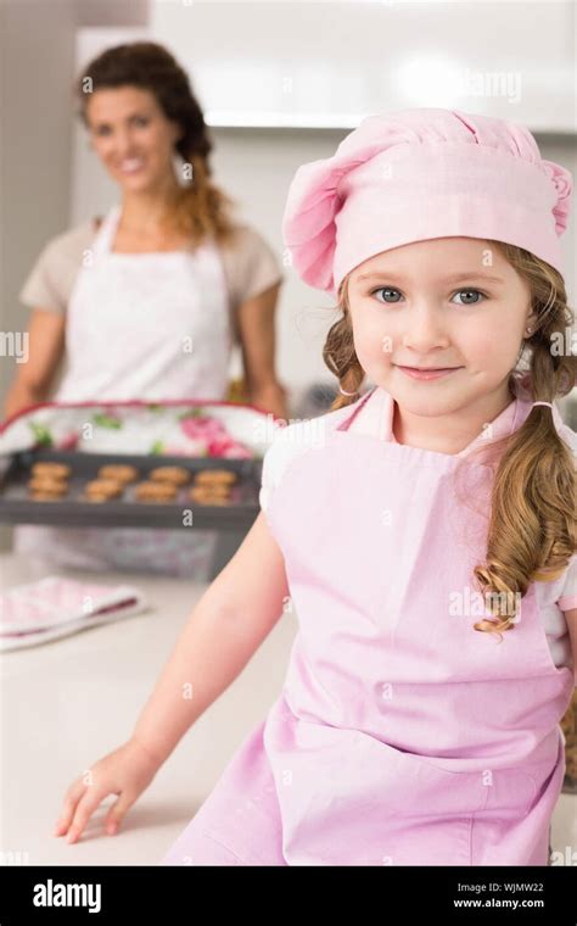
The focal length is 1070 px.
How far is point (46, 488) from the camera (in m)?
1.39
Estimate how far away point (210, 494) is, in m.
1.37
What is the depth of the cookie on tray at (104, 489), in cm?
137.4
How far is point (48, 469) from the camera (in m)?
1.43
